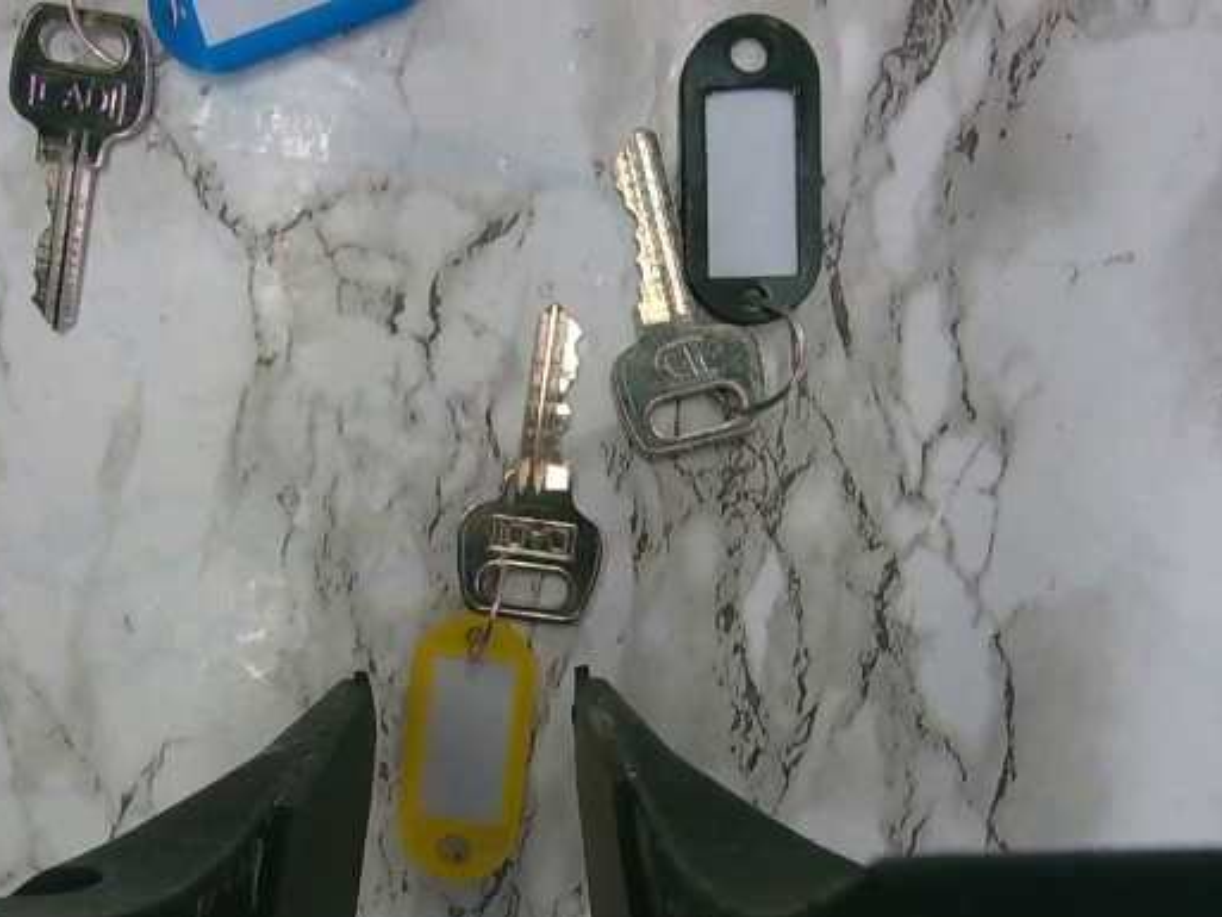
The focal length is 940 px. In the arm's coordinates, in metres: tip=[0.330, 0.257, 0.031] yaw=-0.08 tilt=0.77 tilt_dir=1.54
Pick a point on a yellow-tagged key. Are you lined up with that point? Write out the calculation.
Yellow-tagged key: at (468, 732)
Spot straight below the gripper: (478, 679)
Offset right in the picture ~ -0.002 m
Offset up in the picture ~ -0.009 m
Picture right, in the arm's axes = (cos(yaw), sin(yaw)) = (cos(-0.08), sin(-0.08)) = (0.997, -0.080)
Picture up, in the arm's axes = (-sin(yaw), cos(yaw)) = (0.080, 0.997)
Move = offset right * picture right + offset up * picture up = -0.002 * (0.997, -0.080) + (-0.009) * (0.080, 0.997) = (-0.003, -0.009) m
Target = tip + move = (0.330, 0.257) + (-0.003, -0.009) = (0.327, 0.248) m
Distance to move = sqrt((-0.003)**2 + (-0.009)**2) = 0.009 m
Lined up (within 0.02 m)? 0.009 < 0.02, so yes
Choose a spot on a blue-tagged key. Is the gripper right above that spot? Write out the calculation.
Blue-tagged key: at (246, 41)
Spot straight below the gripper: (478, 679)
Offset right in the picture ~ -0.037 m
Offset up in the picture ~ 0.106 m
Picture right, in the arm's axes = (cos(yaw), sin(yaw)) = (cos(-0.08), sin(-0.08)) = (0.997, -0.080)
Picture up, in the arm's axes = (-sin(yaw), cos(yaw)) = (0.080, 0.997)
Move = offset right * picture right + offset up * picture up = -0.037 * (0.997, -0.080) + 0.106 * (0.080, 0.997) = (-0.028, 0.109) m
Target = tip + move = (0.330, 0.257) + (-0.028, 0.109) = (0.302, 0.366) m
Distance to move = sqrt((-0.028)**2 + 0.109**2) = 0.113 m
Lined up (within 0.02 m)? 0.113 >= 0.02, so no
